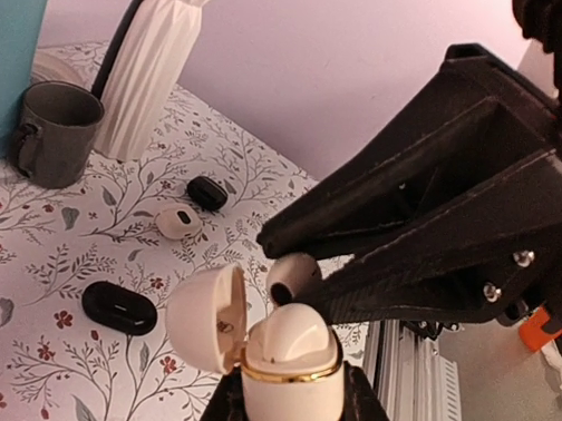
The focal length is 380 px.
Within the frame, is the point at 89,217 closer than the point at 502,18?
Yes

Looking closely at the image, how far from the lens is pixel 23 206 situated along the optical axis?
1.059 ft

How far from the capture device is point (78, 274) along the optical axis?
1.021 feet

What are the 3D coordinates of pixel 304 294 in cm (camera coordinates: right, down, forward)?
(0.6, 2.0, 9.1)

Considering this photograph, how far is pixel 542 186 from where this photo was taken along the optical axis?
79 mm

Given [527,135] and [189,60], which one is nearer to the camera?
[527,135]

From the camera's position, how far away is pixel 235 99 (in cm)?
77.3

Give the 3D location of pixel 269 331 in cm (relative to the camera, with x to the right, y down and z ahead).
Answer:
(-0.3, 2.5, 7.7)

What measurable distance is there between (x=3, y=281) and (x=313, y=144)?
618 mm

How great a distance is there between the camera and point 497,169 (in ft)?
0.316

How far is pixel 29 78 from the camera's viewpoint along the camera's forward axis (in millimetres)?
318

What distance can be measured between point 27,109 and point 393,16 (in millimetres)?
609

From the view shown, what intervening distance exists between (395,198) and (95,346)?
0.274 meters

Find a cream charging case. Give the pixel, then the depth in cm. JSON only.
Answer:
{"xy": [291, 398], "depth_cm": 6.8}

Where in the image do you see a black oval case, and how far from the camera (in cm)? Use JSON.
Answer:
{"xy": [118, 307], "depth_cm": 28.6}

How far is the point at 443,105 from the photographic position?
0.332 feet

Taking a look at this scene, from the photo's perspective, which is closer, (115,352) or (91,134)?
(115,352)

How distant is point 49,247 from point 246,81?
1.812 feet

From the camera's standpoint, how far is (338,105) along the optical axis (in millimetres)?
715
